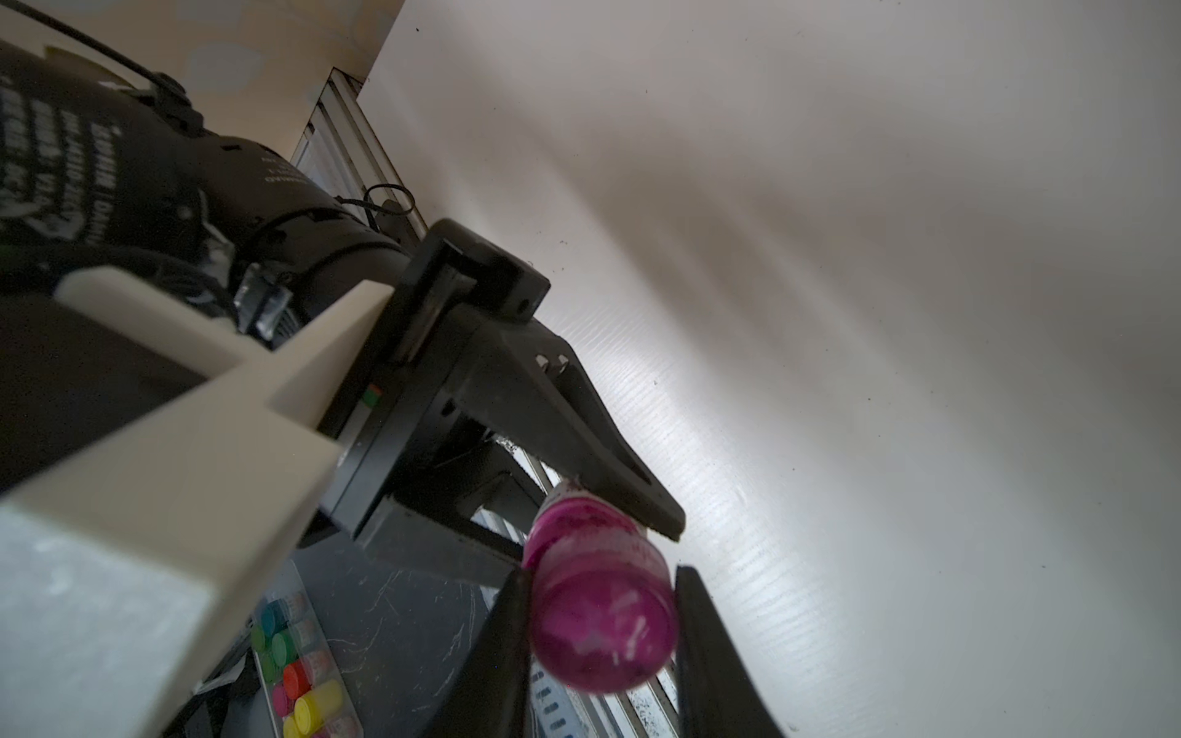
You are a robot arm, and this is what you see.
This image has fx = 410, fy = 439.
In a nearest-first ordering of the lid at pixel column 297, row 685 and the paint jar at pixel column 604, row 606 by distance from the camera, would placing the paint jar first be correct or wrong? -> correct
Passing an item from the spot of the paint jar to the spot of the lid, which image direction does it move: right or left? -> left
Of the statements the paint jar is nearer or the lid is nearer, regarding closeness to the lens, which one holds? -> the paint jar is nearer
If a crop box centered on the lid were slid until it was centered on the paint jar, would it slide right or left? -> right
